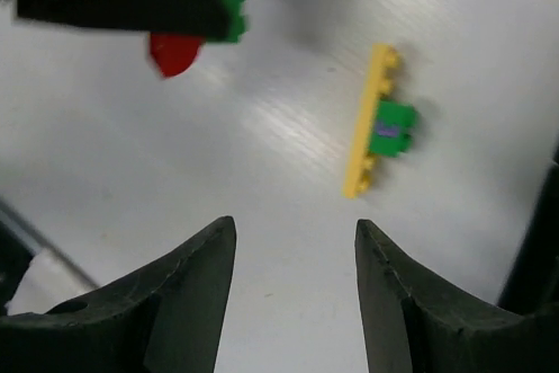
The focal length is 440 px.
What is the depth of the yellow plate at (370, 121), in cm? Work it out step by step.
True span ≈ 9.9 cm
Opposite edges: (352, 197), (389, 45)
Span in the image = √((389 - 352)² + (197 - 45)²) = 156 px
Depth = focal length · true span / span in the image = 440 · 9.9 / 156 = 27.9 cm
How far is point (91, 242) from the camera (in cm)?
40.2
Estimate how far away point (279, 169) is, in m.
0.328
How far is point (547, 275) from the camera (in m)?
0.243
